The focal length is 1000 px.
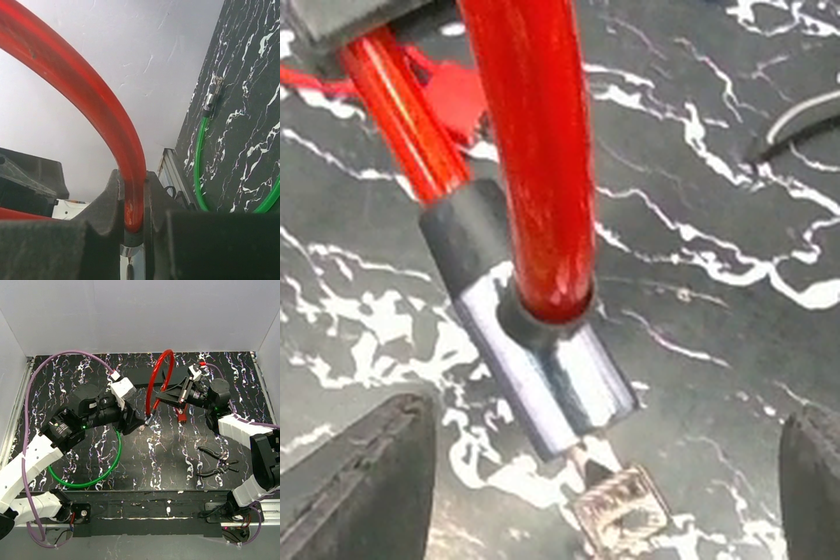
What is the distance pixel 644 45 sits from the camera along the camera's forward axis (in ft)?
1.699

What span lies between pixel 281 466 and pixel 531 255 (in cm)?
30.3

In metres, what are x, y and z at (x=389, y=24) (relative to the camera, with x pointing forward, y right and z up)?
(0.229, -0.038, 0.057)

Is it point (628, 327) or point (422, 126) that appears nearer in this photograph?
point (422, 126)

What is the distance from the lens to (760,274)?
0.471 meters

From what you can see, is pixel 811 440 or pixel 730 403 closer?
pixel 811 440

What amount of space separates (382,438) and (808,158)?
16.10 inches

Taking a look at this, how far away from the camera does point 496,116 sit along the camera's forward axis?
124 mm

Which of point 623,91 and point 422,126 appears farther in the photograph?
point 623,91

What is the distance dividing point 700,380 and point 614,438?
0.048 m

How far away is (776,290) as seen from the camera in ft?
1.535

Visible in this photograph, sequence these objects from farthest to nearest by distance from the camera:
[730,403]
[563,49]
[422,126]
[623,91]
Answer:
1. [623,91]
2. [730,403]
3. [422,126]
4. [563,49]

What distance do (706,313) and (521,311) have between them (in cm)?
28.9

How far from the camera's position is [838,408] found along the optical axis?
17.61 inches

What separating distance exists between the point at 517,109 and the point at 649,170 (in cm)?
37.5

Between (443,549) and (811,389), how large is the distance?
0.582ft

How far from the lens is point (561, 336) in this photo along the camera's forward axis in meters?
0.188

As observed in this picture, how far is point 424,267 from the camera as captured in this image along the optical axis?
0.464 meters

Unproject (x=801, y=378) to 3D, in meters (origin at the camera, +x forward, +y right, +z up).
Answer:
(0.452, 0.111, -0.045)

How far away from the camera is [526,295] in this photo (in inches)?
6.89

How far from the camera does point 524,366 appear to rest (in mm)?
201

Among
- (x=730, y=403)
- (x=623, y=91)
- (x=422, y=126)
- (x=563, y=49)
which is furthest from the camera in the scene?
(x=623, y=91)

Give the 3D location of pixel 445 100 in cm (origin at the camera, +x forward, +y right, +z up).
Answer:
(47.9, -5.3, 8.5)
